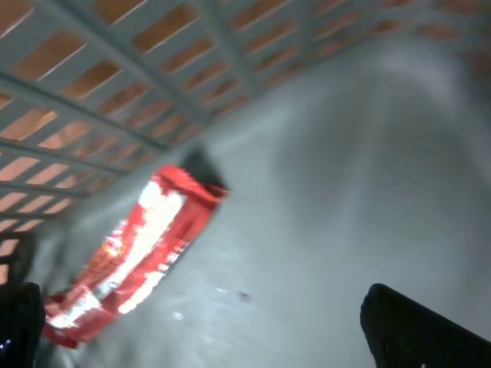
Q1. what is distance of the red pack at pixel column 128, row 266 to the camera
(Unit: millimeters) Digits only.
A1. 230

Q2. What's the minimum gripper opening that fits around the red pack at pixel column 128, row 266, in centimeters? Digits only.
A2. 4.8

